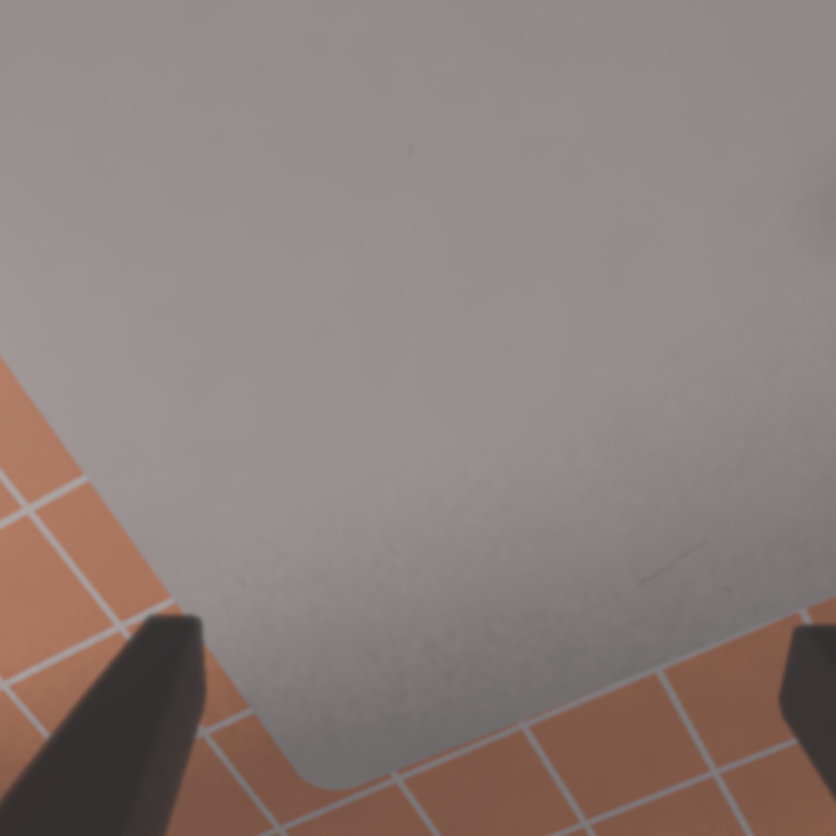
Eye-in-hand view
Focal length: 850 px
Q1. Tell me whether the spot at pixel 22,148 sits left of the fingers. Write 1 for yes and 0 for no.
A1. 1

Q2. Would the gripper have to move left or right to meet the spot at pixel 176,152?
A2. left

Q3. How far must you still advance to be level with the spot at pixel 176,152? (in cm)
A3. 8.6 centimetres

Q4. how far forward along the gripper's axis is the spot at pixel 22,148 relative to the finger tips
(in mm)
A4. 87 millimetres

